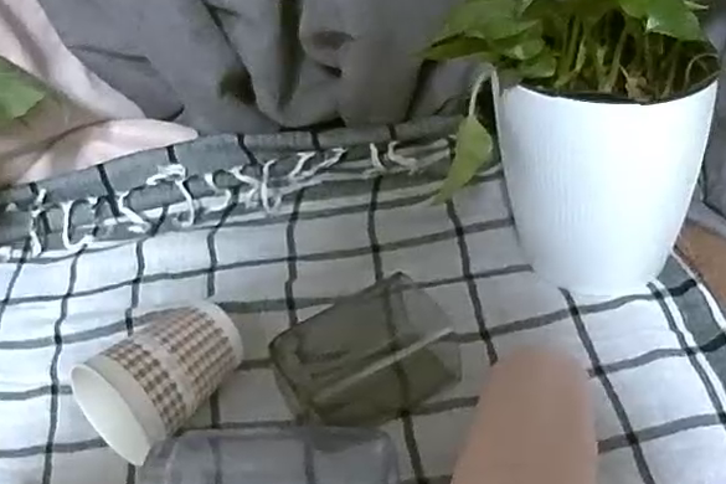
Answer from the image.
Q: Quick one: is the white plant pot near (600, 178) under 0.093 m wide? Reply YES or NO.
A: NO.
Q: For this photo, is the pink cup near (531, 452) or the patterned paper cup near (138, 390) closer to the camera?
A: The pink cup.
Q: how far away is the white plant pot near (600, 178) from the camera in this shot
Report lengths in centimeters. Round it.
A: 43 cm.
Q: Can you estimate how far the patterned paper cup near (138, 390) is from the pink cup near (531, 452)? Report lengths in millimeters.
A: 216 mm.
